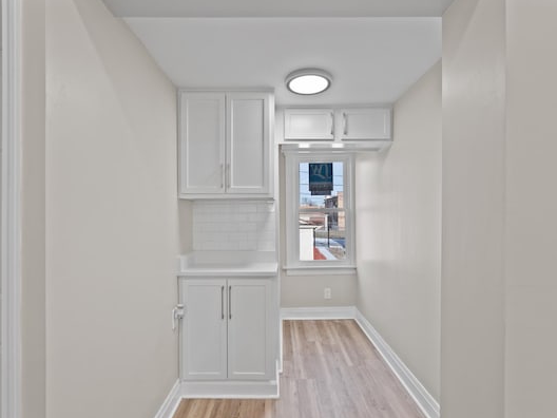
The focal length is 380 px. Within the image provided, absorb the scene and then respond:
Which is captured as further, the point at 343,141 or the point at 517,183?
the point at 343,141

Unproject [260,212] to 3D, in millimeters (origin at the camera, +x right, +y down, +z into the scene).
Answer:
(-163, 34, 3386)

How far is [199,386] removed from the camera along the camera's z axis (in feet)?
9.55

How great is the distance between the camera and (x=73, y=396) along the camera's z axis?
143 centimetres

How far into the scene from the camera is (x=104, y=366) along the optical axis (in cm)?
170

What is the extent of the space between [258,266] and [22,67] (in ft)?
7.45

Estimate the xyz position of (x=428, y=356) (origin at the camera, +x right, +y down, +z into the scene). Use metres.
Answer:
(1.04, 1.02, 2.60)

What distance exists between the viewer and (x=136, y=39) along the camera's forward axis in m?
2.15

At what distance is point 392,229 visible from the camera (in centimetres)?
351

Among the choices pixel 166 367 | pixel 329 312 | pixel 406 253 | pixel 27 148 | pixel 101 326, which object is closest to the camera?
pixel 27 148

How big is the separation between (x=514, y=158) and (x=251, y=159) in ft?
6.74

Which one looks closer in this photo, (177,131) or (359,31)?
(359,31)

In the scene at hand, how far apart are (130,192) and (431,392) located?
232 cm

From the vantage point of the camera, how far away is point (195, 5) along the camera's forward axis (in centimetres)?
162

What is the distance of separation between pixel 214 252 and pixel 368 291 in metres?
1.99

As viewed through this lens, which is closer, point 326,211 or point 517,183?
point 517,183

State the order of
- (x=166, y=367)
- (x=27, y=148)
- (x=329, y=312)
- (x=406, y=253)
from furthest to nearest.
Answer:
(x=329, y=312), (x=406, y=253), (x=166, y=367), (x=27, y=148)

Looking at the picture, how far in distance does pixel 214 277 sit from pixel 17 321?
1.75 m

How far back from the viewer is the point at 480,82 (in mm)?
1426

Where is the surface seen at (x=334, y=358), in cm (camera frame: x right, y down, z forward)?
(55, 144, 363)

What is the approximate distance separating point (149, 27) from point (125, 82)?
1.13ft

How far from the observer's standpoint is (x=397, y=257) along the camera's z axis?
3352 mm

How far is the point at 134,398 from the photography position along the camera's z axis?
2024 mm
